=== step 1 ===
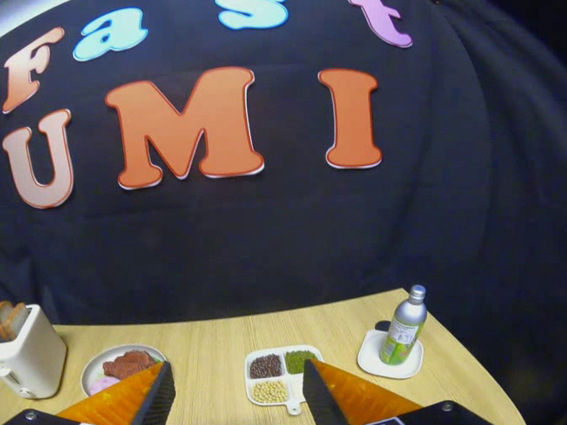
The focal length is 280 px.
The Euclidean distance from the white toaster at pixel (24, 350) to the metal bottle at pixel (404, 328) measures 69.8 cm.
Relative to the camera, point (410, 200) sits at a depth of 71.0 cm.
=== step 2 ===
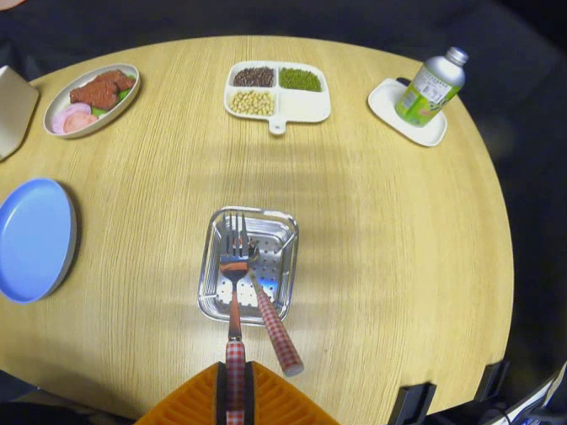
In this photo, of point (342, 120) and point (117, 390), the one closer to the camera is point (117, 390).
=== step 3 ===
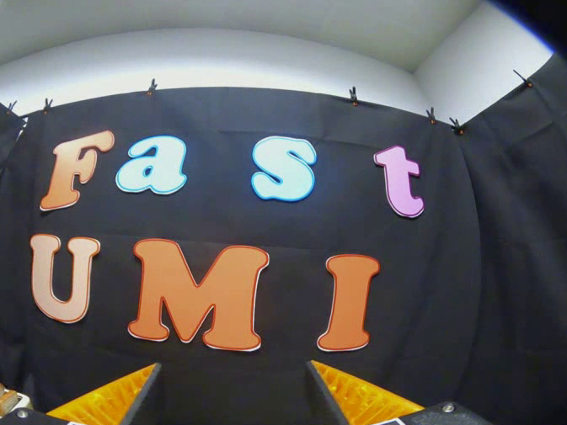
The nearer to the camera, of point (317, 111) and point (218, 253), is point (218, 253).
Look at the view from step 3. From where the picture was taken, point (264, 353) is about 61.2 cm away.
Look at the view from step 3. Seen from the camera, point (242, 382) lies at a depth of 57.8 cm.
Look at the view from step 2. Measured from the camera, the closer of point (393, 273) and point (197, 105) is point (393, 273).
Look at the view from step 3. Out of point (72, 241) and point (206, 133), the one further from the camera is point (206, 133).
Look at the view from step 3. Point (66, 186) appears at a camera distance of 69.9 cm.
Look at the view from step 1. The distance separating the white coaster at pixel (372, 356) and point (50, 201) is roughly 93.4 cm.
